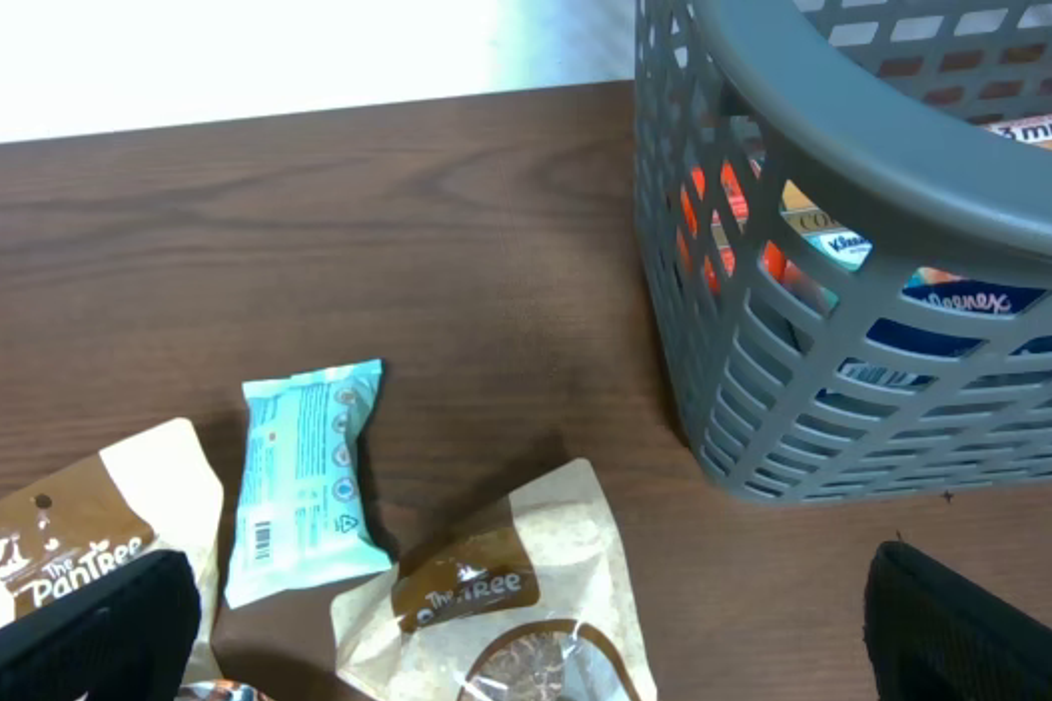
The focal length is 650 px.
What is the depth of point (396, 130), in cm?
52.6
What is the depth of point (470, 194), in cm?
48.5
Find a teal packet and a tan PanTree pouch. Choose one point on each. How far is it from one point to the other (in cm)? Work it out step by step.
Teal packet: at (304, 542), depth: about 32.8 cm
Tan PanTree pouch: at (490, 632), depth: about 28.7 cm
Offset in the image plane: about 9.9 cm
Depth offset = 32.8 - 28.7 = 4.1 cm
Distance = sqrt(offset in the image plane^2 + depth offset^2) = sqrt(9.9^2 + 4.1^2) = 10.7 cm
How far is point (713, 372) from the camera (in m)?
0.26
